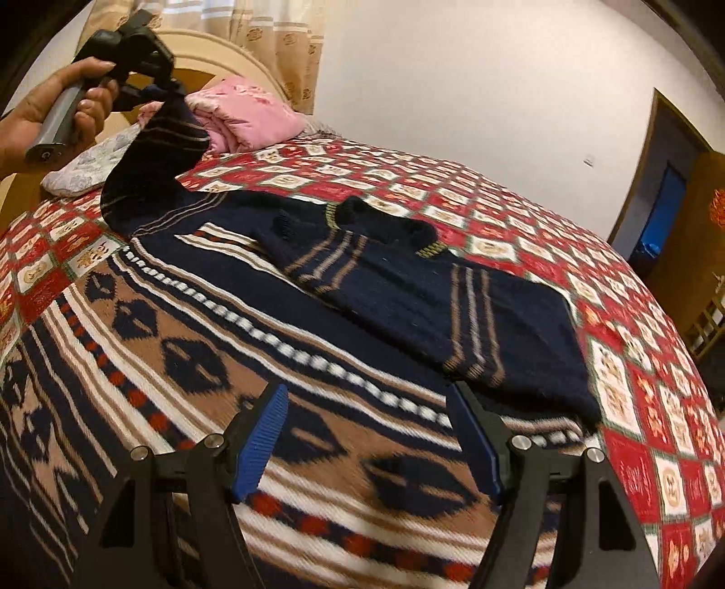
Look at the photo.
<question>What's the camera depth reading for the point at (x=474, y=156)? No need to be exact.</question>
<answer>Roughly 1.61m</answer>
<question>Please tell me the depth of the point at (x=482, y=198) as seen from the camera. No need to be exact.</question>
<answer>Roughly 0.71m</answer>
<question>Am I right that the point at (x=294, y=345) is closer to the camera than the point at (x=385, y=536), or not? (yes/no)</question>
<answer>No</answer>
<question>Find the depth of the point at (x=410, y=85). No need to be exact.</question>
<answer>Roughly 1.40m</answer>
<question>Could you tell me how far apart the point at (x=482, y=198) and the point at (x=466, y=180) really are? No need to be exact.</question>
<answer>Roughly 0.28m</answer>
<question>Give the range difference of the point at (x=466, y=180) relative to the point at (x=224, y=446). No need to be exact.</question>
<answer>Roughly 0.86m</answer>
